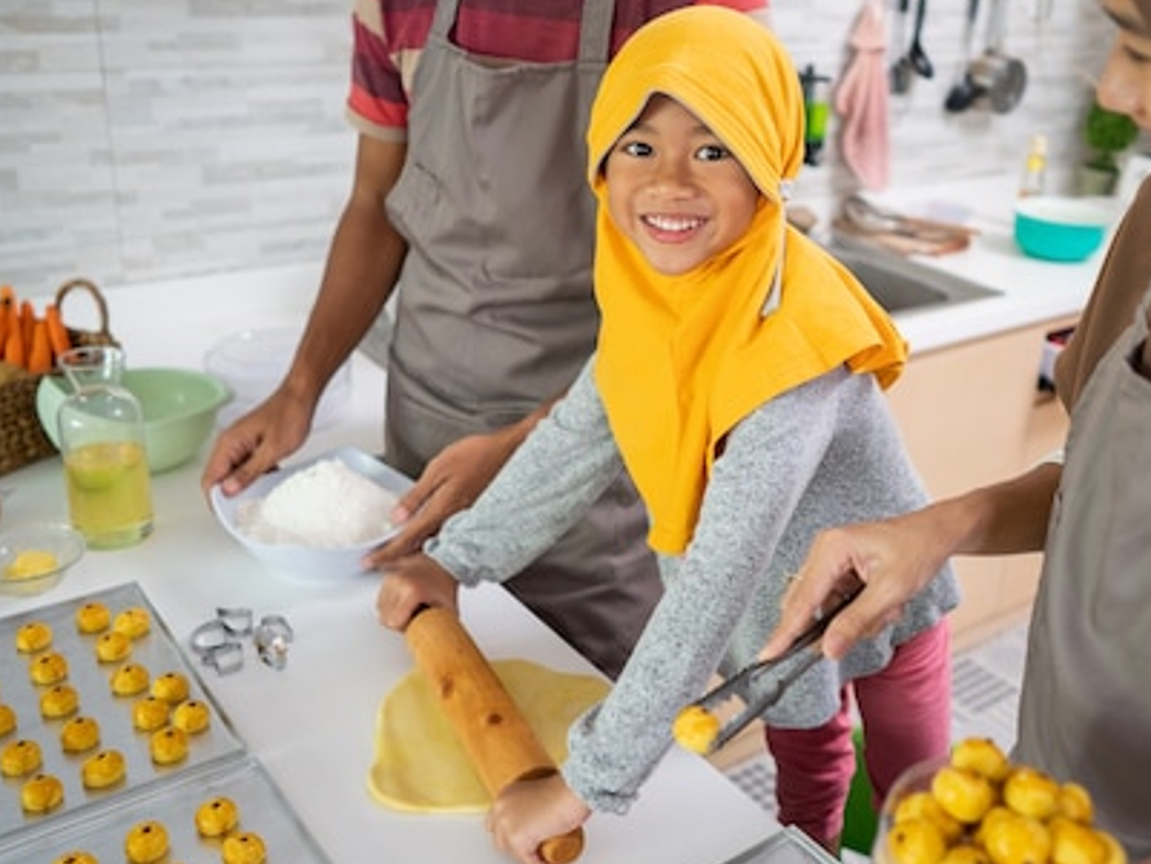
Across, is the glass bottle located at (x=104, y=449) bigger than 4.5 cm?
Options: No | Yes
Yes
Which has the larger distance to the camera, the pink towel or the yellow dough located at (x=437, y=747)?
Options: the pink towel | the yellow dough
the pink towel
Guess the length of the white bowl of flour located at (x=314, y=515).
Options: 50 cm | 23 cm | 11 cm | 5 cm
23 cm
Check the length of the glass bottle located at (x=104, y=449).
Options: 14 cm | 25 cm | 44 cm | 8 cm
25 cm
